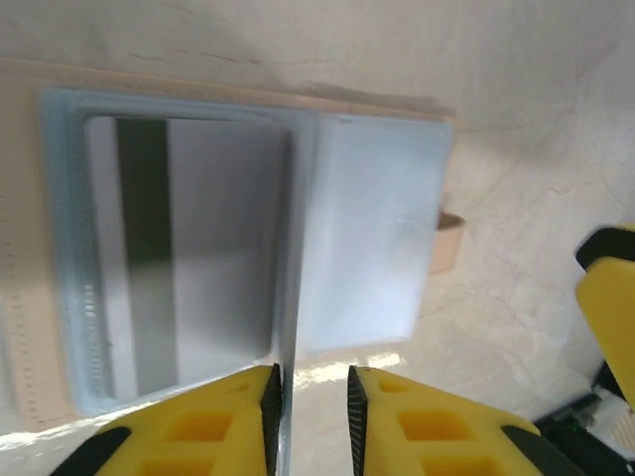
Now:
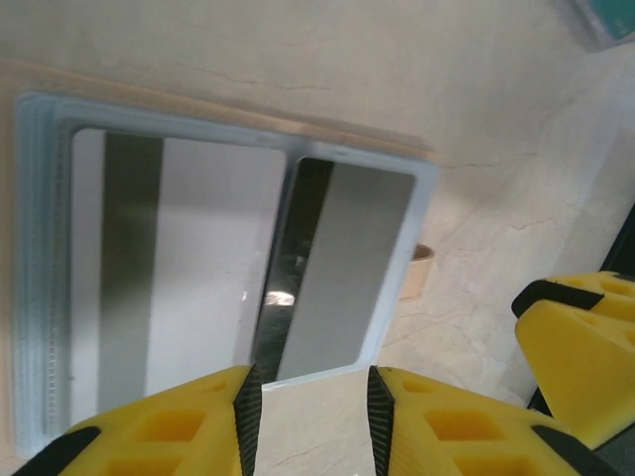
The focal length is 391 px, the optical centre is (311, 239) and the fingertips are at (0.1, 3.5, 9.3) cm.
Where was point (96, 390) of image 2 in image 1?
[133, 355]
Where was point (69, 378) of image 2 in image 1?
[108, 344]
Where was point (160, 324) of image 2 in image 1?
[184, 295]
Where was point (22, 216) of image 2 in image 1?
[52, 199]
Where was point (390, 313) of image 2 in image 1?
[420, 286]
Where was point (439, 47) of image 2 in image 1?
[447, 5]
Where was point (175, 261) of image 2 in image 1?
[191, 237]
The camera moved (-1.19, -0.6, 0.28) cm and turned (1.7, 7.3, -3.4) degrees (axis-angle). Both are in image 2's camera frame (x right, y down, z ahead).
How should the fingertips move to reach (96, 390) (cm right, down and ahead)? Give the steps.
In image 1: (133, 355)
Lens distortion: small
Without the rotation = (133, 355) rotated by (-1.7, -7.3, 3.4) degrees = (59, 363)
Shift in x = 59 − 96 = -37 px
Pixels from centre = 59 − 311 = -252 px
Depth = (focal length × move right − pixels from centre × move ahead) / shift = (391 × (-1.19) − (-252) × 0.28) / (-37) = (-465.29 − (-70.56)) / (-37) = -394.73 / (-37) = 10.7 cm
Right of the camera = (x − centre x) × depth / focal length = (96 − 311) × 10.7 / 391 = -5.9 cm
Down from the camera = (y − centre y) × depth / focal length = (390 − 239) × 10.7 / 391 = 4.1 cm
From the fingertips = (right, down, depth) − fingertips = (-5.9, 4.1, 10.7) − (0.1, 3.5, 9.3) = (-6.0, 0.6, 1.4) cm
Between the fingers? no
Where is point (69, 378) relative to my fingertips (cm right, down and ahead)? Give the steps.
In image 1: (108, 344)
Lens distortion: small
Without the rotation = (108, 344) rotated by (-1.7, -7.3, 3.4) degrees = (31, 351)
Shift in x = 31 − 69 = -38 px
Pixels from centre = 31 − 311 = -280 px
Depth = (focal length × move right − pixels from centre × move ahead) / shift = (391 × (-1.19) − (-280) × 0.28) / (-38) = (-465.29 − (-78.4)) / (-38) = -386.89 / (-38) = 10.2 cm
Right of the camera = (x − centre x) × depth / focal length = (69 − 311) × 10.2 / 391 = -6.3 cm
Down from the camera = (y − centre y) × depth / focal length = (378 − 239) × 10.2 / 391 = 3.6 cm
From the fingertips = (right, down, depth) − fingertips = (-6.3, 3.6, 10.2) − (0.1, 3.5, 9.3) = (-6.4, 0.1, 0.9) cm
Between the fingers? no
